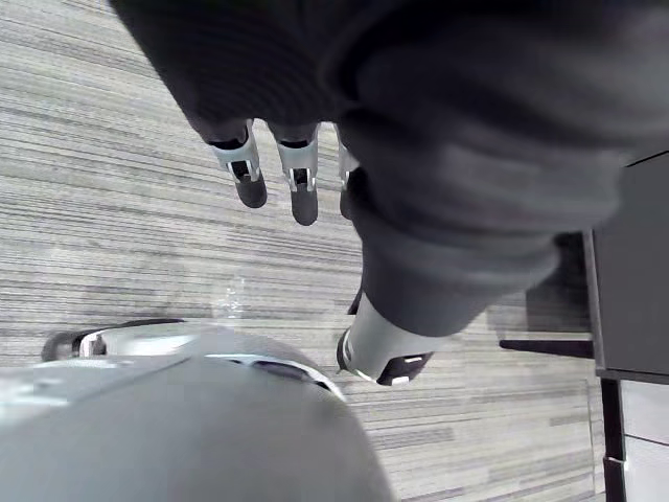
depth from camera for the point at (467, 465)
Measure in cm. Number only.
72
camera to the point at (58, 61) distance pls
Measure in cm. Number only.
48
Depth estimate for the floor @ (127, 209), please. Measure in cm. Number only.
51
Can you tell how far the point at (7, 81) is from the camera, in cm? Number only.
46
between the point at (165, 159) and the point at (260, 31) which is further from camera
point at (165, 159)
